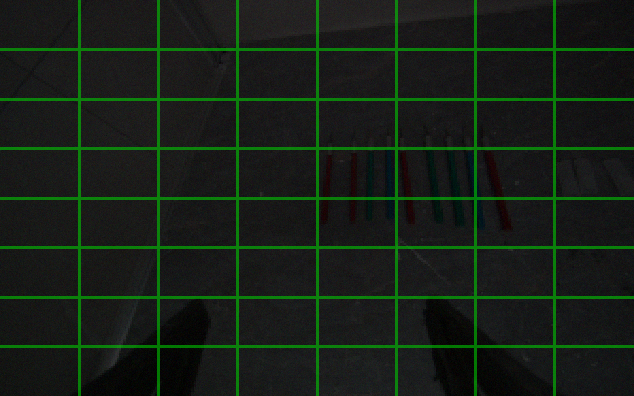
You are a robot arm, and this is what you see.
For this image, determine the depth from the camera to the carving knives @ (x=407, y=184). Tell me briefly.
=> The depth is 0.287 m.
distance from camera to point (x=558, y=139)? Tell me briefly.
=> The depth is 0.276 m.
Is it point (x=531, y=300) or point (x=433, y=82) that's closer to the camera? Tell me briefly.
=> Looks like point (x=531, y=300).
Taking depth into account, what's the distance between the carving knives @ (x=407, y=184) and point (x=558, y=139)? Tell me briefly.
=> It comes to 0.191 m.
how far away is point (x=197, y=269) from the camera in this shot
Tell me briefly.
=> About 0.311 m from the camera.
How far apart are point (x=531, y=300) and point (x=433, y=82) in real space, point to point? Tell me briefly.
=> 0.288 m
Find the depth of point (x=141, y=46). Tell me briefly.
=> Looks like 0.384 m.
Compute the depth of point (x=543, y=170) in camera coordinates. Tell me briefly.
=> 0.266 m from the camera.
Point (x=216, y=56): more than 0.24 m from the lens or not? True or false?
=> True
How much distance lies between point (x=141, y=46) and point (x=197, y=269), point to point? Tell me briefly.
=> I'd say 0.370 m.
